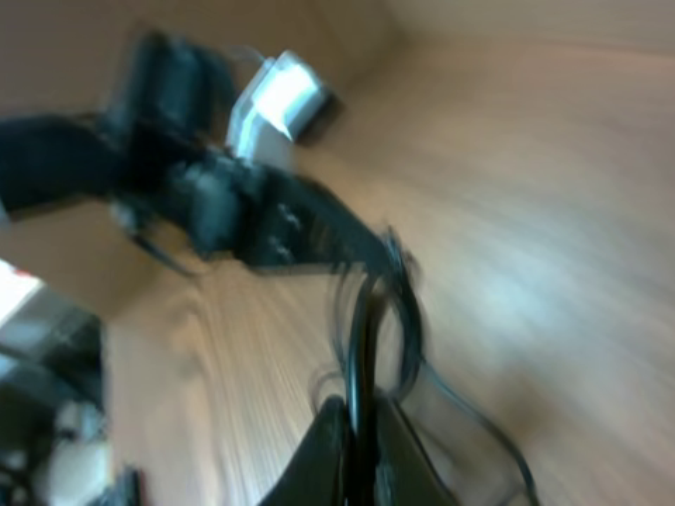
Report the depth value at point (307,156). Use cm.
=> It's 77.8 cm away.
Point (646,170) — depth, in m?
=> The depth is 0.370 m.
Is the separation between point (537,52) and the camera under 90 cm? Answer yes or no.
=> Yes
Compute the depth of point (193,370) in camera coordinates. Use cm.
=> Depth: 62.2 cm.
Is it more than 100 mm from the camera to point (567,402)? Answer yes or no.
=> Yes
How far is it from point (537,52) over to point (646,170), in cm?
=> About 25.5 cm, straight-line.
